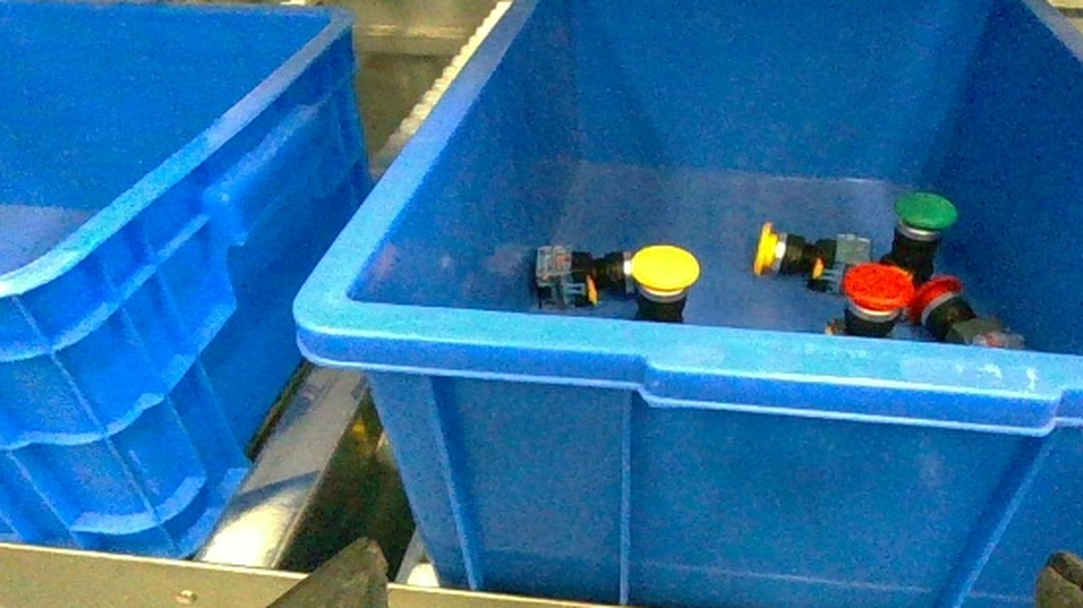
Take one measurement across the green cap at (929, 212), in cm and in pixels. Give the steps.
Real size ≈ 4.0 cm
Endpoints: (896, 212), (955, 212)
Apparent size = 955 - 896 = 59 px
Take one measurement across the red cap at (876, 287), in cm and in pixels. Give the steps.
Real size ≈ 4.3 cm
Endpoints: (843, 287), (912, 287)
Apparent size = 912 - 843 = 69 px
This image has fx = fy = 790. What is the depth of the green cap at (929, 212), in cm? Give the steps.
Distance from the camera = focal length * real size / apparent size = 790 * 4.0 / 59 = 53.6 cm
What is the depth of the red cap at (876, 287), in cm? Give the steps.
Distance from the camera = focal length * real size / apparent size = 790 * 4.3 / 69 = 49.2 cm
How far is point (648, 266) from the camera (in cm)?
46.0
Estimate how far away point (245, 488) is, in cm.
38.3
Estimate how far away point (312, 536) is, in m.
0.377
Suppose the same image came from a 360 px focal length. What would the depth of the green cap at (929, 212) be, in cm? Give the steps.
Distance from the camera = focal length * real size / apparent size = 360 * 4.0 / 59 = 24.4 cm
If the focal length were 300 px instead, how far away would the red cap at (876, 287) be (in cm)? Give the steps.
Distance from the camera = focal length * real size / apparent size = 300 * 4.3 / 69 = 18.7 cm
